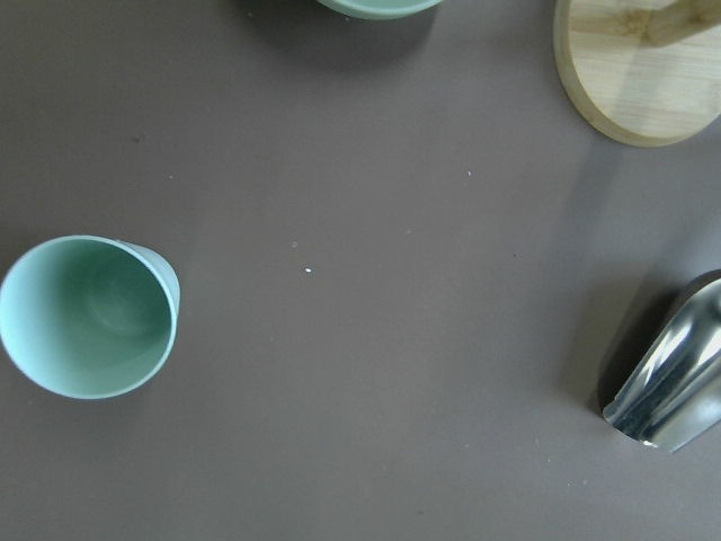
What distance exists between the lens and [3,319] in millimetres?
234

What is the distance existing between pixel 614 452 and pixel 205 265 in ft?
1.08

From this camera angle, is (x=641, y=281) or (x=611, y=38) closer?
(x=611, y=38)

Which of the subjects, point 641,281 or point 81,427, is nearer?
point 81,427

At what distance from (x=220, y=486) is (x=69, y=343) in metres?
0.14

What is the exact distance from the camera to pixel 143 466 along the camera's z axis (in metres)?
0.33

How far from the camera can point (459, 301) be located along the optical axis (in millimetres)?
359

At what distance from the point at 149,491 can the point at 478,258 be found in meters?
0.27

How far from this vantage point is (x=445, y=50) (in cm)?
33.7

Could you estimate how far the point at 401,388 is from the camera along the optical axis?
35.8 cm

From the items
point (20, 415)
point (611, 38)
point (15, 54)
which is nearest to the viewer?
point (15, 54)

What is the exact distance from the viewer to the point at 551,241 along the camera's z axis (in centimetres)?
36.6

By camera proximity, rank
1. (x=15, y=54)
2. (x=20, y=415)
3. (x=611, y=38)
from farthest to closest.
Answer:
1. (x=611, y=38)
2. (x=20, y=415)
3. (x=15, y=54)

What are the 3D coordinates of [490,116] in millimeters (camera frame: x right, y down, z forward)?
(86, -101, 347)

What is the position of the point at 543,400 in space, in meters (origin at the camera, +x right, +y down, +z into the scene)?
(0.132, 0.096, 0.379)

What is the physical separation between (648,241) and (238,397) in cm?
31.0

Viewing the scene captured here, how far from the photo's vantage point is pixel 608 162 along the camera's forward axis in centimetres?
36.6

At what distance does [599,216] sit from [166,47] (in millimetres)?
306

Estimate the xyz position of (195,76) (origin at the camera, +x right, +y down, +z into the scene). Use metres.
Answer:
(-0.100, -0.116, 0.312)

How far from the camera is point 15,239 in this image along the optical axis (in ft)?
1.00

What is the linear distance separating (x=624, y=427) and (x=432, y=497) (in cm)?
15.0

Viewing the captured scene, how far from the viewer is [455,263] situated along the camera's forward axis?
1.164ft

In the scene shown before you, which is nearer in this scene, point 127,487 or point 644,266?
point 127,487
